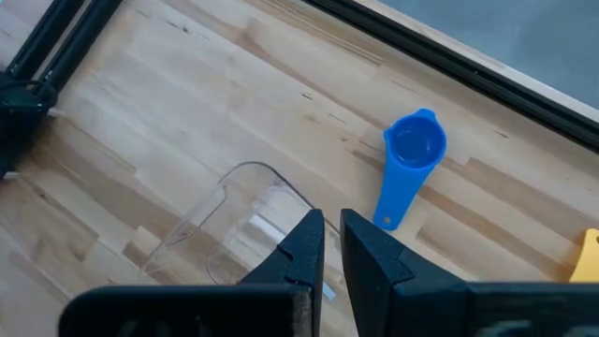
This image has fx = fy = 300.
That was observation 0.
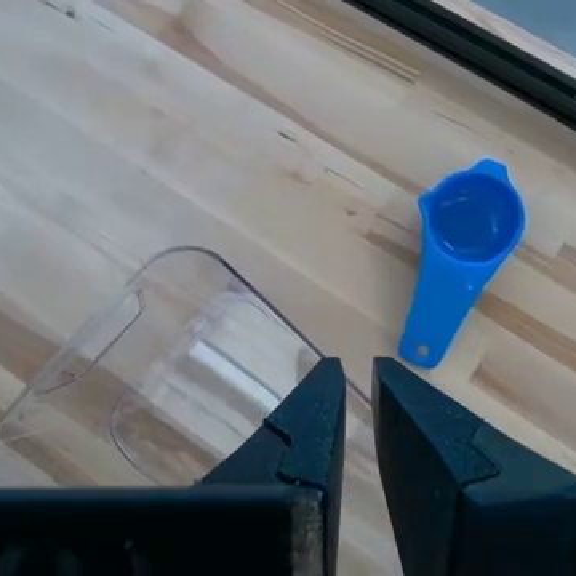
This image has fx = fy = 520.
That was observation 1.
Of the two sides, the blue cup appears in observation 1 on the right.
